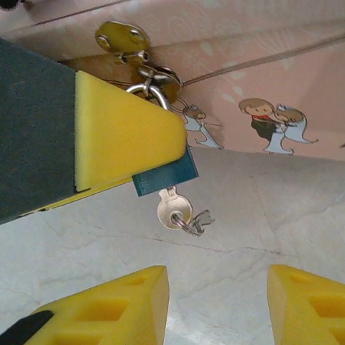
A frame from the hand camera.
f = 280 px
[request] How far does the pink tin at pixel 330,64 sit from the gripper fingertips in millimeters? No need to be exact. Leave out the unit.
[reply] 73
[request] how much the gripper must go left-right, up-down and front-back for touching the padlock at pixel 167,174 in millimeters? No need to be exact. Leave out the unit. Use signs: + is left and down and forward.
[reply] [18, -25, 27]
